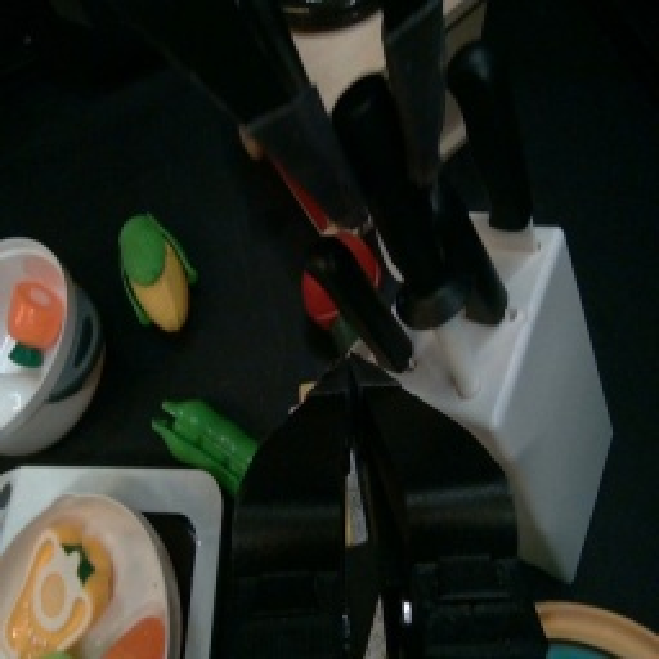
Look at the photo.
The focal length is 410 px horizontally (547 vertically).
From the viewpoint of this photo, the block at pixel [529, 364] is 6.3 inches away.
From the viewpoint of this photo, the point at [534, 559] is 8.9 inches away.
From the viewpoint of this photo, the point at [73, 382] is 10.6 inches away.
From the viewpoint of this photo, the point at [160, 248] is 12.2 inches away.
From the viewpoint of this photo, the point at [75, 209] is 15.2 inches away.
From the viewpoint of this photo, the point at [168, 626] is 8.0 inches away.
